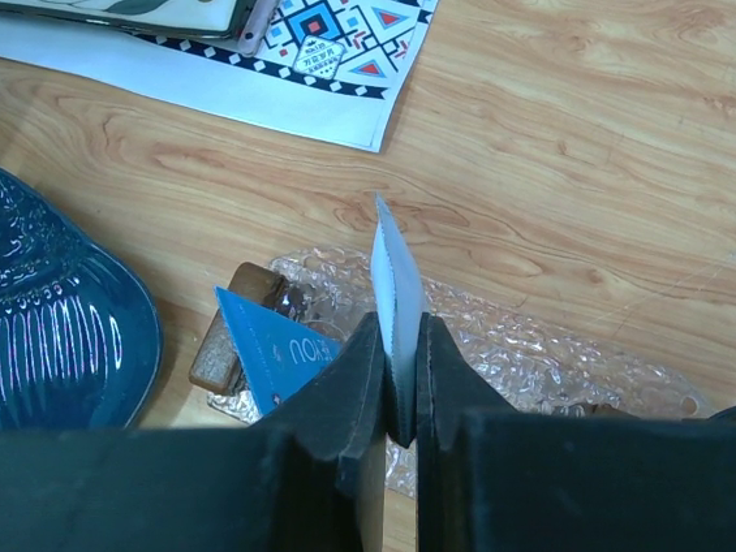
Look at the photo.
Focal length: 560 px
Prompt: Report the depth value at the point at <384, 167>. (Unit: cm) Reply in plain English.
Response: The point at <384, 167> sits 35.0 centimetres from the camera.

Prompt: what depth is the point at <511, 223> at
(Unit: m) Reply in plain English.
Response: From the viewpoint of this photo, the point at <511, 223> is 0.334 metres away.

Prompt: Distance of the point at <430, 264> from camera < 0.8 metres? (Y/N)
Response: Y.

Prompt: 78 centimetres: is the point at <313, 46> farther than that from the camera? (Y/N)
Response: N.

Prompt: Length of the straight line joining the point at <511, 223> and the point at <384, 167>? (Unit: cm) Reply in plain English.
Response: Straight-line distance, the point at <511, 223> to the point at <384, 167>: 8.6 centimetres.

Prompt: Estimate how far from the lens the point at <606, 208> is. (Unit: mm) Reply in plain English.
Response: The depth of the point at <606, 208> is 330 millimetres.

